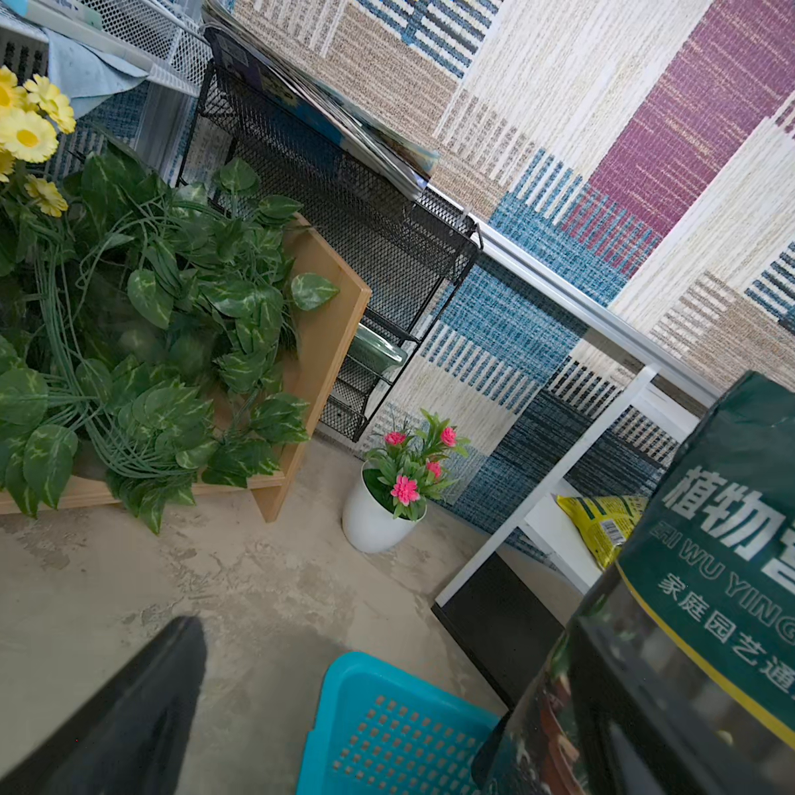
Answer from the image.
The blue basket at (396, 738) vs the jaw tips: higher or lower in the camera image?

lower

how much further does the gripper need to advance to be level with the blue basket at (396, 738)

0.131 m

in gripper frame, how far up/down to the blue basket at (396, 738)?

0.298 m down

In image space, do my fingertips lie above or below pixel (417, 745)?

above

